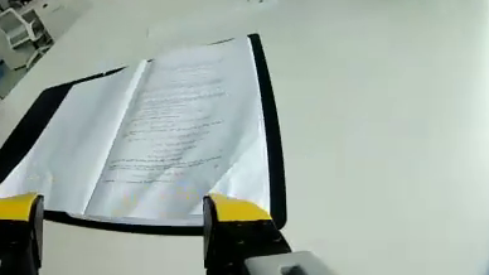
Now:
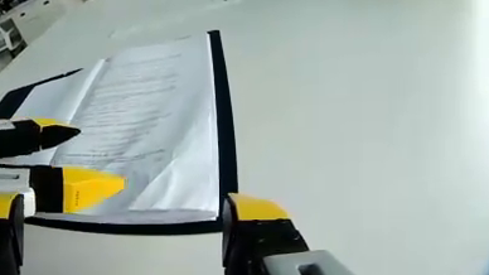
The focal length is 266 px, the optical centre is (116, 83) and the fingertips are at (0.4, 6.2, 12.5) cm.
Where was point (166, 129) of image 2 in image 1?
[220, 135]
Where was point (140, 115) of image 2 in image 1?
[192, 121]
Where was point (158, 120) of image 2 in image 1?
[210, 126]
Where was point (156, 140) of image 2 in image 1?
[211, 147]
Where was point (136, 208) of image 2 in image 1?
[198, 213]
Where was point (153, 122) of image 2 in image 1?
[205, 129]
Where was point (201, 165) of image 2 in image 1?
[255, 172]
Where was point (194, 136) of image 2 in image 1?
[247, 144]
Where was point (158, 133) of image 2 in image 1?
[212, 139]
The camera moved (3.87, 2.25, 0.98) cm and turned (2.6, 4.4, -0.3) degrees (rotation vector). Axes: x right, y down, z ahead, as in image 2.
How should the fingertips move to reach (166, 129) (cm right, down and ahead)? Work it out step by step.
In image 1: (220, 135)
Lens distortion: too large to triangulate
Depth by eye ~ 25.3 cm
Right of the camera = (x - centre x) * depth / focal length = (166 - 116) * 25.3 / 266 = 4.8 cm
Down from the camera = (y - centre y) * depth / focal length = (129 - 83) * 25.3 / 266 = 4.4 cm
From the fingertips = (right, down, depth) - fingertips = (4.8, 4.4, 25.3) - (0.4, 6.2, 12.5) = (4.4, -1.8, 12.8) cm
Between the fingers? no
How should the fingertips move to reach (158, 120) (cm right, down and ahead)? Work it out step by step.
In image 1: (210, 126)
Lens distortion: too large to triangulate
Depth by eye ~ 27.5 cm
Right of the camera = (x - centre x) * depth / focal length = (158 - 116) * 27.5 / 266 = 4.3 cm
Down from the camera = (y - centre y) * depth / focal length = (120 - 83) * 27.5 / 266 = 3.8 cm
From the fingertips = (right, down, depth) - fingertips = (4.3, 3.8, 27.5) - (0.4, 6.2, 12.5) = (3.9, -2.4, 15.0) cm
Between the fingers? no
